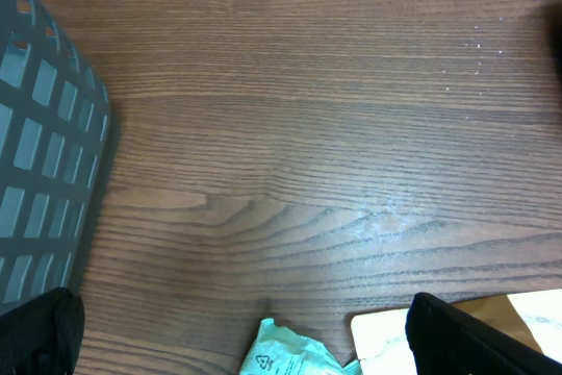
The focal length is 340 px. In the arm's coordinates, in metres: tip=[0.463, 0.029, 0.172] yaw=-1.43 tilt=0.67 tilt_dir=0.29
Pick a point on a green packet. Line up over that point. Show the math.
Green packet: at (286, 353)
Going straight down, the gripper lands at: (267, 275)
Gap right in the picture ≈ 0.014 m
Gap up in the picture ≈ -0.051 m
Picture right, in the arm's axes = (cos(yaw), sin(yaw)) = (cos(-1.43), sin(-1.43)) = (0.140, -0.990)
Picture up, in the arm's axes = (-sin(yaw), cos(yaw)) = (0.990, 0.140)
Move = gap right × picture right + gap up × picture up = 0.014 × (0.140, -0.990) + (-0.051) × (0.990, 0.140) = (-0.049, -0.021) m
Target = tip + move = (0.463, 0.029) + (-0.049, -0.021) = (0.414, 0.008) m
Length of the move = √((-0.049)² + (-0.021)²) = 0.053 m
Lined up already (within 0.02 m)? 0.053 ≥ 0.02, so no
